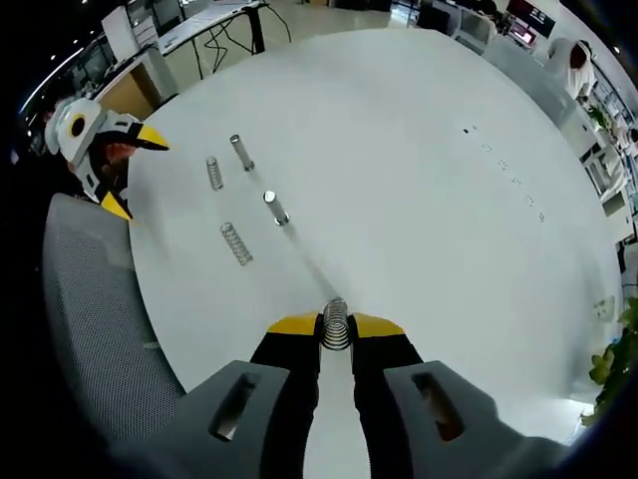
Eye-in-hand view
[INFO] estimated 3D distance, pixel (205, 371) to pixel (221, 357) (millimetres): 32
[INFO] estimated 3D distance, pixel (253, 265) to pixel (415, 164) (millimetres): 252
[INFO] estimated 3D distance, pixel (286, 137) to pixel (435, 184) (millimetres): 225
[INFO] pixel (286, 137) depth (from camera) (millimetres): 292
